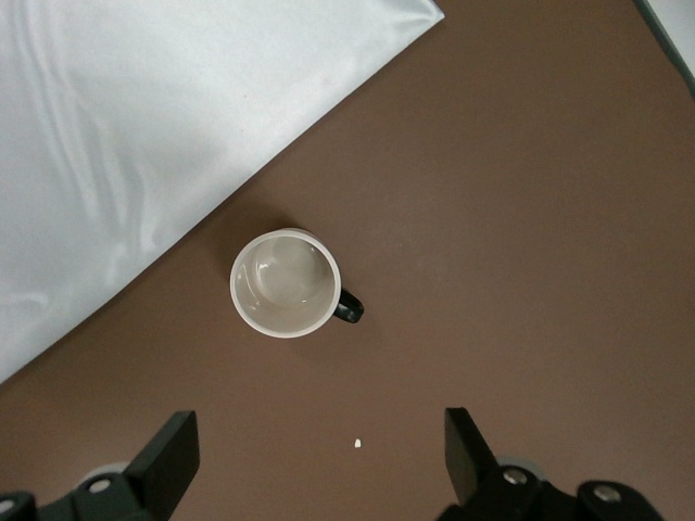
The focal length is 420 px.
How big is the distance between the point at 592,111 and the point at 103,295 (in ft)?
1.804

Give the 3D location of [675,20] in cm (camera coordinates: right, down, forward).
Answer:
(33.9, -25.2, 43.5)

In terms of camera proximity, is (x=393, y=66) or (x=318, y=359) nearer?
(x=393, y=66)

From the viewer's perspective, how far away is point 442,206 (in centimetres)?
44.8

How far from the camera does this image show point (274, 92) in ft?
1.366

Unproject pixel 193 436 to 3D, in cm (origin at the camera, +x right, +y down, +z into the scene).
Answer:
(-5.4, 6.1, 14.5)

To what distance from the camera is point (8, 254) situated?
1.377 feet

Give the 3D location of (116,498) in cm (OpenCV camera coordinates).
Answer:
(-5.5, 5.6, 9.8)

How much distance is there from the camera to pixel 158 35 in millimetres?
401

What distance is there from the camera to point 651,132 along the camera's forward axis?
0.452 meters

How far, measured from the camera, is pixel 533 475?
0.104 metres

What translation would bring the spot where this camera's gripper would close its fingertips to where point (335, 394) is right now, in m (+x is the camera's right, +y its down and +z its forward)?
(-0.006, 0.089, 0.308)

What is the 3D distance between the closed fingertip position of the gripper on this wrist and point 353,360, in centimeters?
30.8

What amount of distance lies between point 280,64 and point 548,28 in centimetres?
27.7

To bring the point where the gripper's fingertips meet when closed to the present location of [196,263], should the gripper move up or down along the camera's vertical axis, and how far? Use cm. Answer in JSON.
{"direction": "up", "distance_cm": 5.9}

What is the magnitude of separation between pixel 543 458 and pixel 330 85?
1.616 ft

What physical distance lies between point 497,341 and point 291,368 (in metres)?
0.234

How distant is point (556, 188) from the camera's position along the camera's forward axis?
0.454 meters

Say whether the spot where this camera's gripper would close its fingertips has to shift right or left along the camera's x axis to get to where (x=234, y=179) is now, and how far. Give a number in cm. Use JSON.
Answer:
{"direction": "left", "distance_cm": 10.7}

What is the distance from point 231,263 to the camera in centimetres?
44.1

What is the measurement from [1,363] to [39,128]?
0.804ft

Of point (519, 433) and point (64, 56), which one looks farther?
point (519, 433)

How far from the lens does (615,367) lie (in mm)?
491

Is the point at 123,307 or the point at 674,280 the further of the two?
the point at 674,280

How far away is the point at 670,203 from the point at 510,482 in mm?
499
